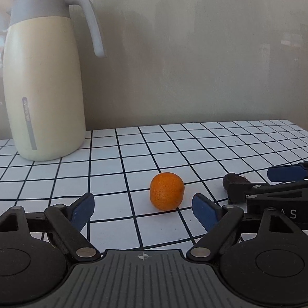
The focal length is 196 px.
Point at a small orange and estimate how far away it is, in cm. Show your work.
Location: (166, 191)
Edge pixels: (167, 172), (167, 211)
Span in pixels = 211 - 172 = 39 px
Real span ≈ 3.9 cm
Distance = focal length · real span / span in pixels = 196 · 3.9 / 39 = 19.6 cm
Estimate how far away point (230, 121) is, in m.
0.48
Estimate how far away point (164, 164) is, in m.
0.28
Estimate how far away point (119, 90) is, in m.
0.39
